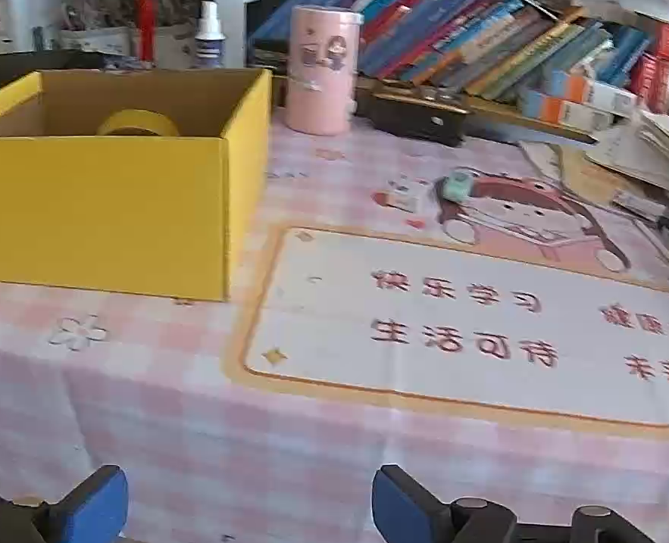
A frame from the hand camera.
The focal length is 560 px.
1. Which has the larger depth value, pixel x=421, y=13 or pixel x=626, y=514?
pixel x=421, y=13
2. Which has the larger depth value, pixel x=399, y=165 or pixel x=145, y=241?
pixel x=399, y=165
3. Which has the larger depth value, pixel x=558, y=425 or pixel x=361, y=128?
pixel x=361, y=128
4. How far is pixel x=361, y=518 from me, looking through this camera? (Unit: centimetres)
approx. 33.5 centimeters
